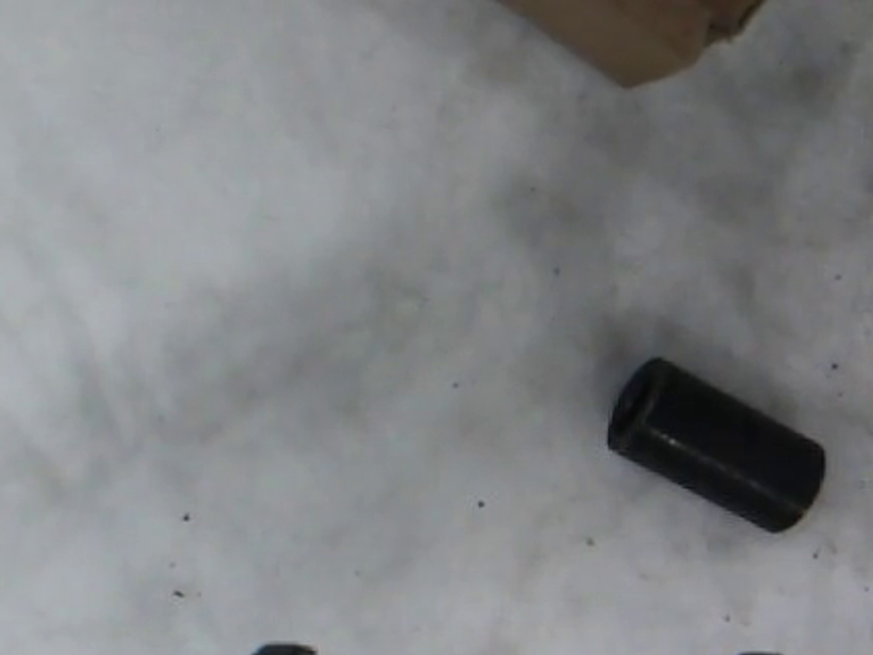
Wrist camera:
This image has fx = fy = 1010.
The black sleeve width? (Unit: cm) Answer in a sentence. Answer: Edge to edge, the black sleeve spans 1.6 cm.
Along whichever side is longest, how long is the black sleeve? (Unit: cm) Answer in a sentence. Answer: The length of the black sleeve is about 3.6 cm.
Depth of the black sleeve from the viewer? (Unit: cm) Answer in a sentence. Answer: From the viewpoint of this photo, the black sleeve is 16.1 cm away.
